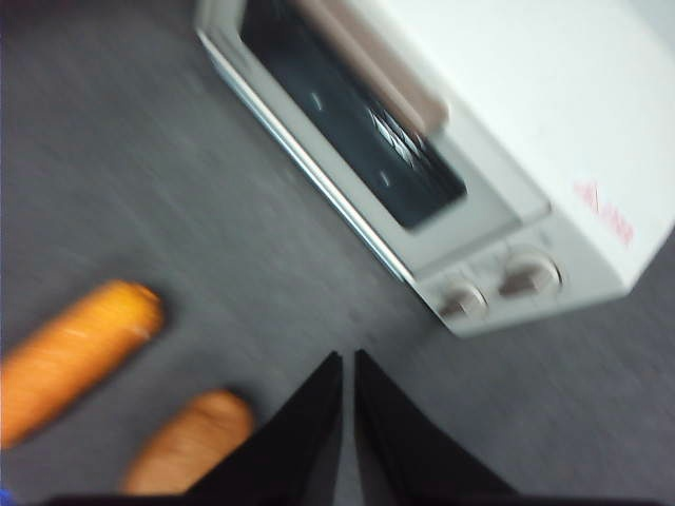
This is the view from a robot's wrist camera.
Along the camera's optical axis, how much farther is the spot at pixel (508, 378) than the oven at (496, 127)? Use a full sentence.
Taking the oven at (496, 127) as the reference, the spot at pixel (508, 378) is farther away by 19 cm.
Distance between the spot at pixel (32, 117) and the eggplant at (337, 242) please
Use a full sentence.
I can't spot any eggplant.
